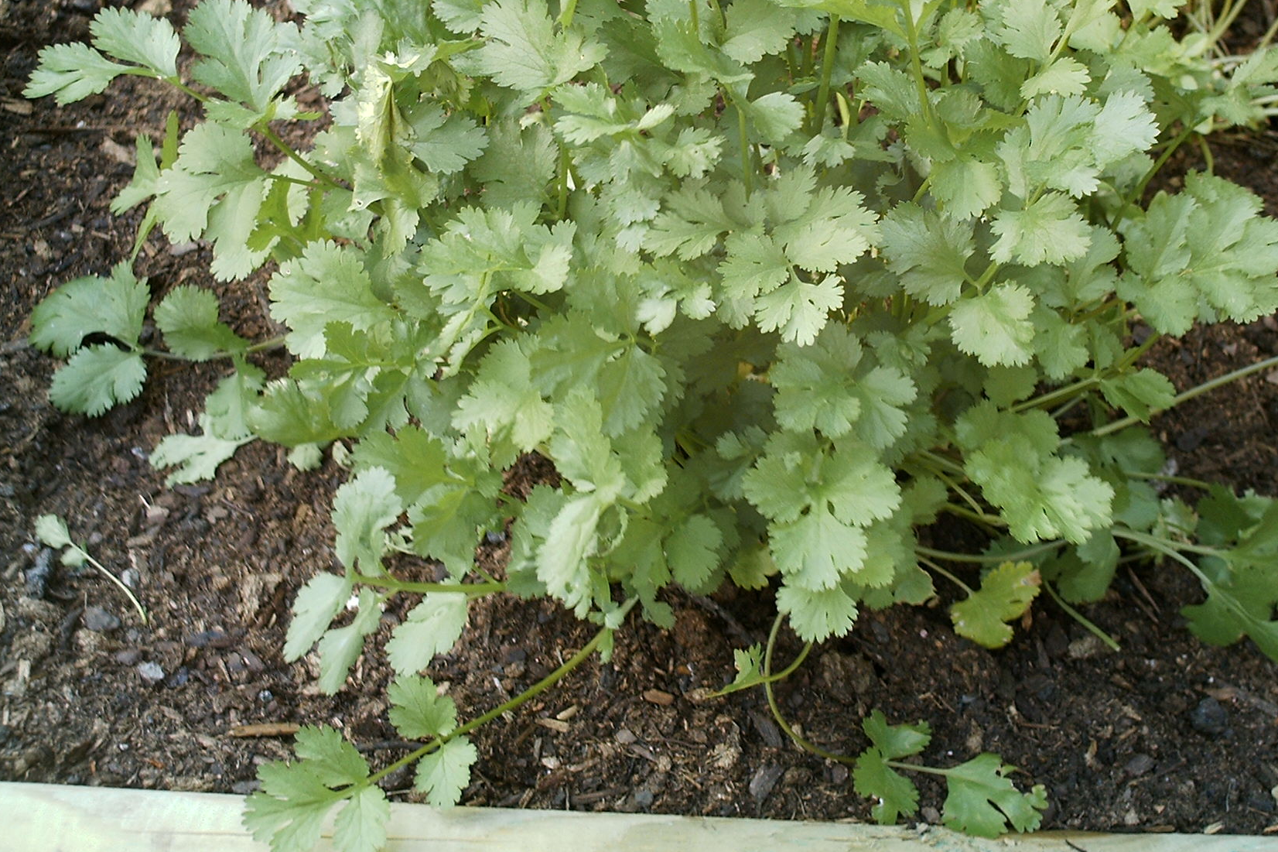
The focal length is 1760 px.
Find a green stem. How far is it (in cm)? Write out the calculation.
Location: (493, 712)
Endpoints: (346, 790), (609, 633)
Size in the image = √((609 − 346)² + (790 − 633)²) = 306 px
Physical size ≈ 8.4 cm
Depth = focal length × physical size / size in the image = 1760 × 8.4 / 306 = 48.3 cm
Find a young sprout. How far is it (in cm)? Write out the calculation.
Location: (78, 555)
Endpoints: (35, 520), (148, 614)
Size in the image = √((148 − 35)² + (614 − 520)²) = 147 px
Physical size ≈ 4.4 cm
Depth = focal length × physical size / size in the image = 1760 × 4.4 / 147 = 52.7 cm
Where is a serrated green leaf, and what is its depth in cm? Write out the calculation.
Location: (90, 311)
Endpoints: (28, 336), (148, 292)
Size in the image = √((148 − 28)² + (336 − 292)²) = 128 px
Physical size ≈ 4.0 cm
Depth = focal length × physical size / size in the image = 1760 × 4.0 / 128 = 55.0 cm
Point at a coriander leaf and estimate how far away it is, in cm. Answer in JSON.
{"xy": [1204, 256], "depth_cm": 46.4}
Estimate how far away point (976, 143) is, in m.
0.437
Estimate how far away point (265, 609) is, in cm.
52.9
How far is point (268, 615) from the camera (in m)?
0.528
